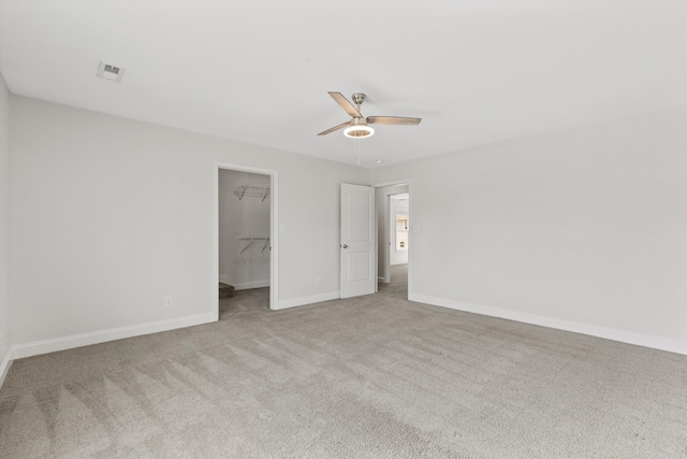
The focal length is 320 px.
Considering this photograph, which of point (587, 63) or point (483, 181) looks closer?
point (587, 63)

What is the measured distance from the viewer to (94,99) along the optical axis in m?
3.10

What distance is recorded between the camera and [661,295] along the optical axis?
3275mm

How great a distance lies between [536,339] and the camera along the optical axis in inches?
140

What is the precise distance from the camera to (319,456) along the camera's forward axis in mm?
1711

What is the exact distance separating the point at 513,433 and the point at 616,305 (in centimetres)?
263

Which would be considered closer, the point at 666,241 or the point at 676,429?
the point at 676,429

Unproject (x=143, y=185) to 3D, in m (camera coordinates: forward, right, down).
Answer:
(3.71, -2.34, -0.51)

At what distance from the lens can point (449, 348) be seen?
327 cm

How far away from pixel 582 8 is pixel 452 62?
0.80m

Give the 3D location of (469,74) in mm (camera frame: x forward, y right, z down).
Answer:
(2584, 1026, -1258)

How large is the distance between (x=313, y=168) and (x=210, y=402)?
3895 mm

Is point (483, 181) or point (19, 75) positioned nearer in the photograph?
point (19, 75)

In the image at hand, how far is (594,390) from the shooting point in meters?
2.42

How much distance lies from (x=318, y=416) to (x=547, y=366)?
2.16m

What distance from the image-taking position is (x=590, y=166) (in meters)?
3.72

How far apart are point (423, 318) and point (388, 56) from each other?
334cm

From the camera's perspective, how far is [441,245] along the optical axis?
5176mm

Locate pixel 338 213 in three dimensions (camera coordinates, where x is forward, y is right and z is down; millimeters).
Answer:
(5734, -87, -291)

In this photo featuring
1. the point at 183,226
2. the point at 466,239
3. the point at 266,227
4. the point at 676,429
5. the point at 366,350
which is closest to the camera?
the point at 676,429

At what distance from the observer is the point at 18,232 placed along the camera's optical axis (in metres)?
3.00

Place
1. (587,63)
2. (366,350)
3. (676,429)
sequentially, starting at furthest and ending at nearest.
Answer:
1. (366,350)
2. (587,63)
3. (676,429)

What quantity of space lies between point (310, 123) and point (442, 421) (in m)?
3.16
